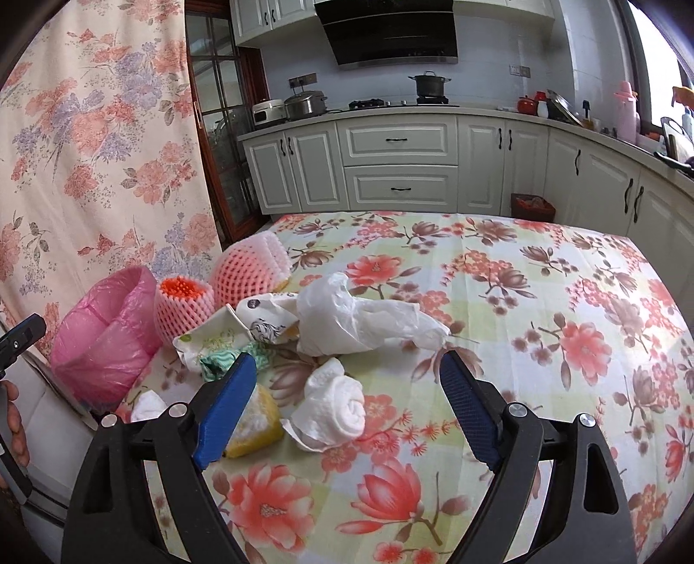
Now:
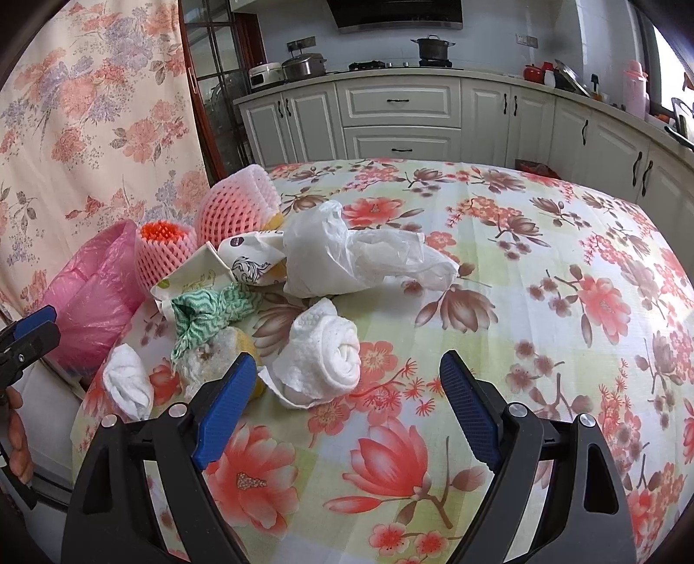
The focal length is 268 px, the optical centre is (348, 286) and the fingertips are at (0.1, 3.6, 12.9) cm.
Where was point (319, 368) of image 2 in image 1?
[332, 421]
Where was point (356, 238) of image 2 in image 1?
[360, 307]
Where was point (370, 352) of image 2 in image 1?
[373, 403]
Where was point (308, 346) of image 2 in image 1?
[323, 404]
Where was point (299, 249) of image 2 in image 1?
[311, 317]
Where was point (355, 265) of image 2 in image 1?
[360, 330]
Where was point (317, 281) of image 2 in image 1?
[327, 343]
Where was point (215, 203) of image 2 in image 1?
[232, 265]
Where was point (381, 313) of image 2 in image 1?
[382, 370]
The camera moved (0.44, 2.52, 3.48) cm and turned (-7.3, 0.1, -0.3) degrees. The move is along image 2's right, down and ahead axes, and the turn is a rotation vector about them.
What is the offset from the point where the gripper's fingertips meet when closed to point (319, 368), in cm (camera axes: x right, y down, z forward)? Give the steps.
Same point in image 1: (332, 421)
Lens distortion: small
Corrected for the turn = (332, 421) rotated by (7.3, -0.1, 0.3) degrees = (332, 380)
Parallax in x = 332 - 319 = 13 px
Pixels from centre = 332 - 348 = -16 px
Depth = (focal length × move right - pixels from centre × move ahead) / parallax = (268 × 0.44 - (-16) × 3.48) / 13 = (117.92 - (-55.68)) / 13 = 173.6 / 13 = 13.4 cm
Right of the camera = (x - centre x) × depth / focal length = (319 - 348) × 13.4 / 268 = -1.5 cm
Down from the camera = (y - centre y) × depth / focal length = (368 - 286) × 13.4 / 268 = 4.1 cm
Offset = (right, down, depth) - fingertips = (-1.5, 4.1, 13.4) - (0.1, 3.6, 12.9) = (-1.6, 0.5, 0.5) cm
Is that point where the fingertips would close? yes
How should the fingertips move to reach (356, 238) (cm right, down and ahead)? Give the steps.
Same point in image 1: (360, 307)
Lens distortion: small
Corrected for the turn = (360, 307) rotated by (7.3, -0.1, 0.3) degrees = (359, 273)
Parallax in y = 273 - 238 = 35 px
Pixels from centre = 273 - 286 = -13 px
Depth = (focal length × move down - pixels from centre × move ahead) / parallax = (268 × 2.52 - (-13) × 3.48) / 35 = (675.36 - (-45.24)) / 35 = 720.6 / 35 = 20.6 cm
Right of the camera = (x - centre x) × depth / focal length = (356 - 348) × 20.6 / 268 = 0.6 cm
Down from the camera = (y - centre y) × depth / focal length = (238 - 286) × 20.6 / 268 = -3.7 cm
Offset = (right, down, depth) - fingertips = (0.6, -3.7, 20.6) - (0.1, 3.6, 12.9) = (0.5, -7.3, 7.7) cm
Is that point where the fingertips would close? no
